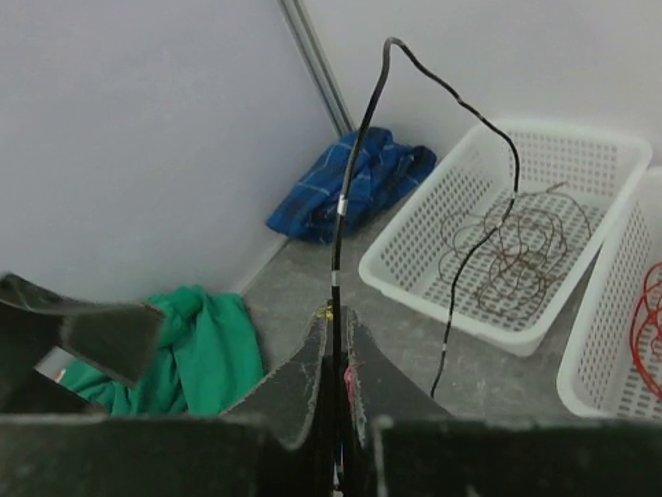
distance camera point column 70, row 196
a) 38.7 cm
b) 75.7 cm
b
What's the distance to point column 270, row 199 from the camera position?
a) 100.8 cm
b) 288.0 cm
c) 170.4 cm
a
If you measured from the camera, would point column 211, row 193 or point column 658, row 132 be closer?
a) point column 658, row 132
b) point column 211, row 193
a
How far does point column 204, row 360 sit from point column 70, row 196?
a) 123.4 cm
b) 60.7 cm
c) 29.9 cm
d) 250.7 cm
c
